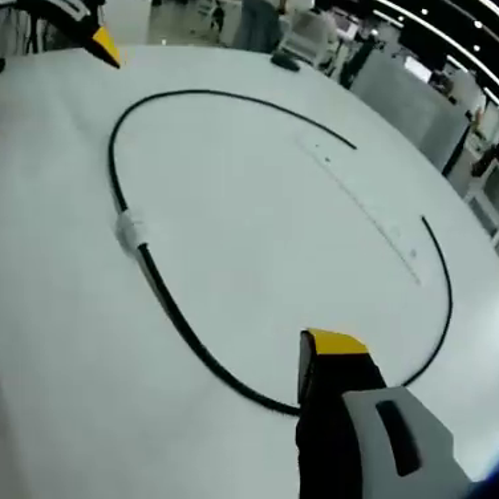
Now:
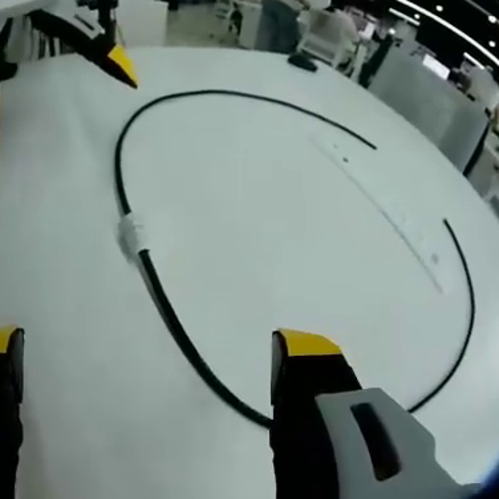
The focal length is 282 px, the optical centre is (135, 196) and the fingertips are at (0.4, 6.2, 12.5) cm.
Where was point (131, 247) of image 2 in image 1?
[130, 241]
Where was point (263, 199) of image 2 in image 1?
[252, 196]
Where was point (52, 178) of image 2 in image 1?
[46, 174]
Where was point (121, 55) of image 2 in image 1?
[105, 37]
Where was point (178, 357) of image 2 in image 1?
[183, 350]
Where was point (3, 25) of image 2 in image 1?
out of view
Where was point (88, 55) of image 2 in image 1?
[73, 36]
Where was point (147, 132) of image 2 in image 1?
[140, 129]
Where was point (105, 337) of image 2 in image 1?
[109, 331]
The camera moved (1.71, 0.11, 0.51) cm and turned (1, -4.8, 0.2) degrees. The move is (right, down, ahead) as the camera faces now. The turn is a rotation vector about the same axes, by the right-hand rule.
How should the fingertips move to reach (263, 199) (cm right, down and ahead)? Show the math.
In image 1: (252, 196)
Lens distortion: too large to triangulate
Estimated depth ≈ 25.9 cm
Right of the camera ≈ 12.7 cm
Down from the camera ≈ 0.3 cm
Offset = (right, down, depth) - fingertips = (12.7, 0.3, 25.9) - (0.4, 6.2, 12.5) = (12.3, -5.9, 13.4) cm
Between the fingers? no
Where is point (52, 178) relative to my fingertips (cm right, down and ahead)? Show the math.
In image 1: (46, 174)
Lens distortion: small
Without the rotation = (46, 174) rotated by (-1, 4.8, -0.2) degrees = (71, 180)
Parallax in x = 71 - 52 = 19 px
Pixels from centre = 71 - 135 = -64 px
Depth = (focal length * move right - pixels from centre * move ahead) / parallax = (282 * 1.71 - (-64) * 0.51) / 19 = (482.22 - (-32.64)) / 19 = 514.86 / 19 = 27.1 cm
Right of the camera ≈ -8.2 cm
Down from the camera ≈ -1.8 cm
Offset = (right, down, depth) - fingertips = (-8.2, -1.8, 27.1) - (0.4, 6.2, 12.5) = (-8.6, -8.0, 14.6) cm
Between the fingers? no
